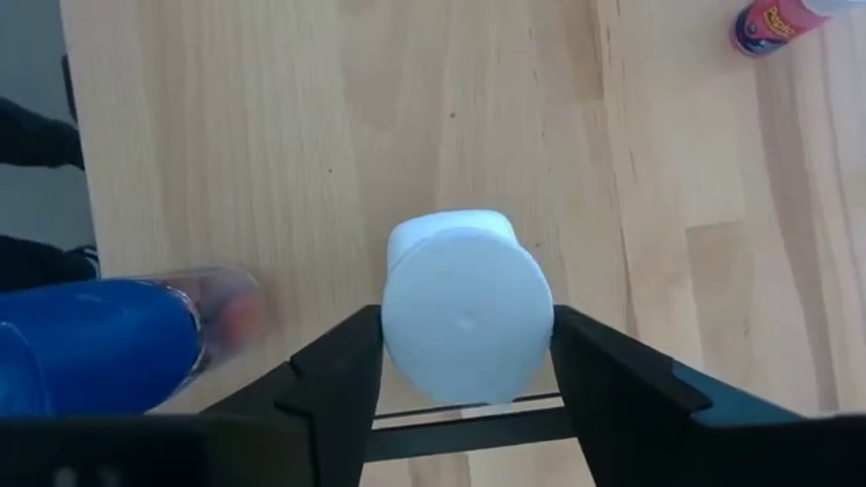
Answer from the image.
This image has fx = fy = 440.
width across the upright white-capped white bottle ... 1.5 in
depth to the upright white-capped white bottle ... 3.8 in
